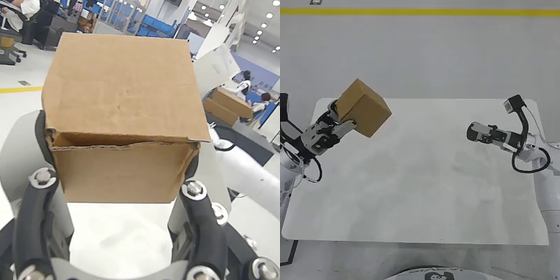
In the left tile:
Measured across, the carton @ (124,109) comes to 7.3 cm.
